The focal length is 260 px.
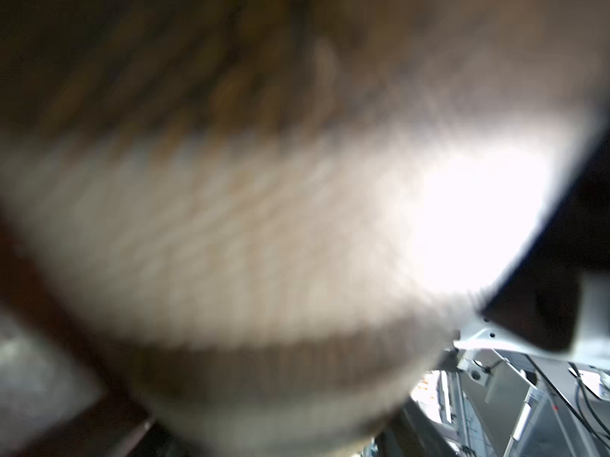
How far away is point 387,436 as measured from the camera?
0.238 ft

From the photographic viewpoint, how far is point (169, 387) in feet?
0.179

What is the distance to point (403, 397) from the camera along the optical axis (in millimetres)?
69

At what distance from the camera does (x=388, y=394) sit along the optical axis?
0.216 ft

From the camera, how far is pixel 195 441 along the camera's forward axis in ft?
0.208

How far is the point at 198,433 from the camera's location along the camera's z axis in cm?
6.2

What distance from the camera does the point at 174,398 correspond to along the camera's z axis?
0.056 meters

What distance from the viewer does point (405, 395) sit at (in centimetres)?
6.9
